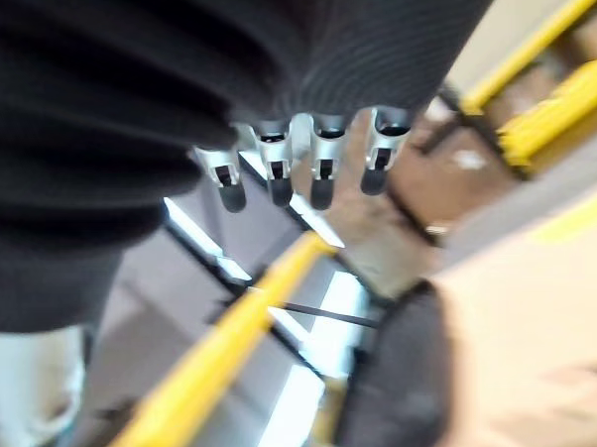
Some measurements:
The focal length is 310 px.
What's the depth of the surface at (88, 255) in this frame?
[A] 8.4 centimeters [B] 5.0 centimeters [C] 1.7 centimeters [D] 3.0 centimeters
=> A
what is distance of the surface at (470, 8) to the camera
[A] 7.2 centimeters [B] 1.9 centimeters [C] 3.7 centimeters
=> A
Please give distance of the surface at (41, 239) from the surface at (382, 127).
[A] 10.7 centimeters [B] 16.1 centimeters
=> A
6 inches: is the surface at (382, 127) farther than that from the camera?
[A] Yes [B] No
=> B
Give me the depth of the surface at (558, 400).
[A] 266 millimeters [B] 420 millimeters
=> A
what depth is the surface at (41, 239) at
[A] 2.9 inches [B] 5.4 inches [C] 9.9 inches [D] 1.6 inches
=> A
